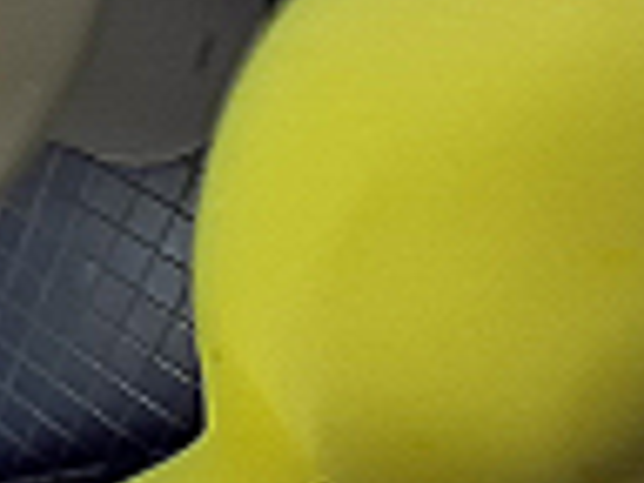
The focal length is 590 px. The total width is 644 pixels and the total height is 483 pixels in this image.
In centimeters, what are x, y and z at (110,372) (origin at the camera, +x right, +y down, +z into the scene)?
(-24.2, 15.0, 64.8)

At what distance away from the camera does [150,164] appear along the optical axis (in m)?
0.605

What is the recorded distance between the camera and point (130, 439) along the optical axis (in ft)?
2.134

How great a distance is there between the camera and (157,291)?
62.4cm

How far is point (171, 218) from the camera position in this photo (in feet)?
2.005

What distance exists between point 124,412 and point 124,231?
0.209 metres

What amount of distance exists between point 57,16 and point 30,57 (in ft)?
0.055

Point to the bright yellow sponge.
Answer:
(506,238)

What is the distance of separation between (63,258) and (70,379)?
0.472 feet

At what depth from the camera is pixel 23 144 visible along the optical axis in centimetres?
21.0

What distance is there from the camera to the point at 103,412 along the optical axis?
65.6cm

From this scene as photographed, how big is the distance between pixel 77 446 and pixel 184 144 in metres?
0.390

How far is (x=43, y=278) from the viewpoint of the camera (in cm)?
65.9

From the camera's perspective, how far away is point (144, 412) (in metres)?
0.642

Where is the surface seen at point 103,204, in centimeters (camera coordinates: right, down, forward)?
(-24.1, -4.1, 62.9)
